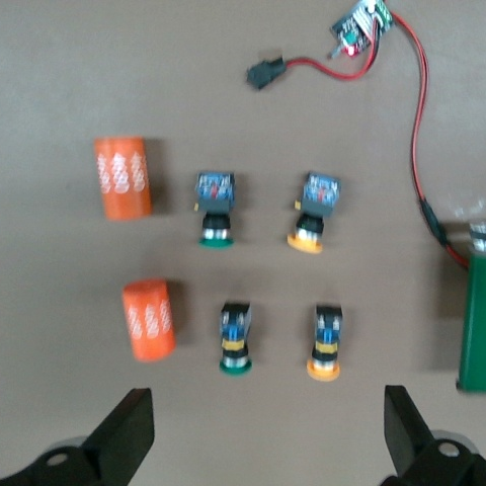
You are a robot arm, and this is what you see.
Query: When the black connector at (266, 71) is moved to the orange cylinder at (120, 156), does it go right or left in the photo?
Result: left
Query: I need the black connector at the small circuit board at (351, 30). Do I move it left or right in the picture?
Result: right
Query: For the small circuit board at (351, 30) to reach the orange cylinder, which vertical direction in the image does it need to move?
Result: down
Query: is the orange cylinder down or up from the black connector in the photo? one word answer
Result: down
Query: So if the arm pushes the gripper 0.48 meters forward, do the fingertips end up past the orange cylinder or not? (Y/N)
Result: Y
